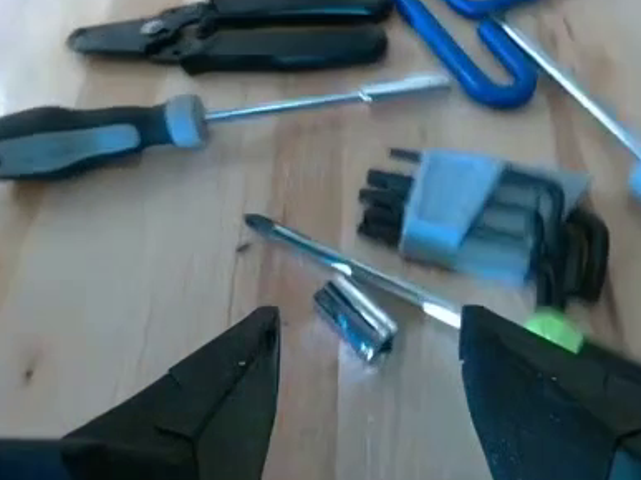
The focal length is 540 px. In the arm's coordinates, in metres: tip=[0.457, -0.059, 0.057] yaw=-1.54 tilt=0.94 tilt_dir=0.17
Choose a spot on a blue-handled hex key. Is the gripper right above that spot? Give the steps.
Blue-handled hex key: at (457, 43)
Spot straight below the gripper: (401, 411)
Error right in the picture ≈ 0.036 m
Error up in the picture ≈ 0.152 m
Picture right, in the arm's axes = (cos(yaw), sin(yaw)) = (cos(-1.54), sin(-1.54)) = (0.031, -1.000)
Picture up, in the arm's axes = (-sin(yaw), cos(yaw)) = (1.000, 0.031)
Move = error right × picture right + error up × picture up = 0.036 × (0.031, -1.000) + 0.152 × (1.000, 0.031) = (0.153, -0.031) m
Goal = tip + move = (0.457, -0.059) + (0.153, -0.031) = (0.610, -0.090) m
Length of the move = √(0.153² + (-0.031)²) = 0.156 m
Lined up (within 0.02 m)? 0.156 ≥ 0.02, so no
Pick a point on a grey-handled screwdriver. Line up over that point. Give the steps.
Grey-handled screwdriver: at (77, 138)
Spot straight below the gripper: (401, 411)
Error right in the picture ≈ -0.118 m
Error up in the picture ≈ 0.105 m
Picture right, in the arm's axes = (cos(yaw), sin(yaw)) = (cos(-1.54), sin(-1.54)) = (0.031, -1.000)
Picture up, in the arm's axes = (-sin(yaw), cos(yaw)) = (1.000, 0.031)
Move = error right × picture right + error up × picture up = -0.118 × (0.031, -1.000) + 0.105 × (1.000, 0.031) = (0.101, 0.121) m
Goal = tip + move = (0.457, -0.059) + (0.101, 0.121) = (0.558, 0.062) m
Length of the move = √(0.101² + 0.121²) = 0.158 m
Lined up already (within 0.02 m)? 0.158 ≥ 0.02, so no
